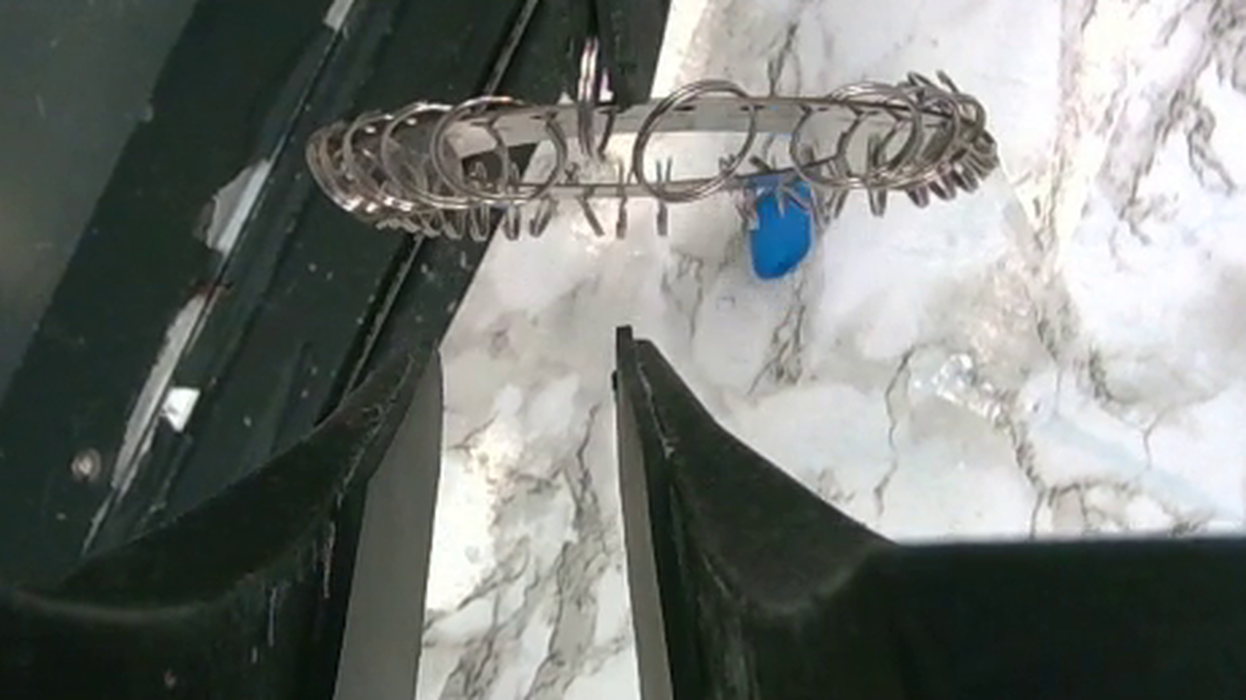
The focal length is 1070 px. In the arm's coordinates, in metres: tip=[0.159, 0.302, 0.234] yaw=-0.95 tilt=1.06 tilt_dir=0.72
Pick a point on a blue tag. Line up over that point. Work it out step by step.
Blue tag: at (779, 228)
Where the gripper would land: (670, 397)
Error right in the picture ~ 0.039 m
Error up in the picture ~ 0.057 m
Picture right, in the arm's axes = (cos(yaw), sin(yaw)) = (cos(-0.95), sin(-0.95)) = (0.582, -0.813)
Picture up, in the arm's axes = (-sin(yaw), cos(yaw)) = (0.813, 0.582)
Move = error right * picture right + error up * picture up = 0.039 * (0.582, -0.813) + 0.057 * (0.813, 0.582) = (0.069, 0.001) m
Goal = tip + move = (0.159, 0.302) + (0.069, 0.001) = (0.228, 0.303) m
Length of the move = sqrt(0.069**2 + 0.001**2) = 0.069 m
Lined up to begin with (within 0.02 m)? 0.069 >= 0.02, so no
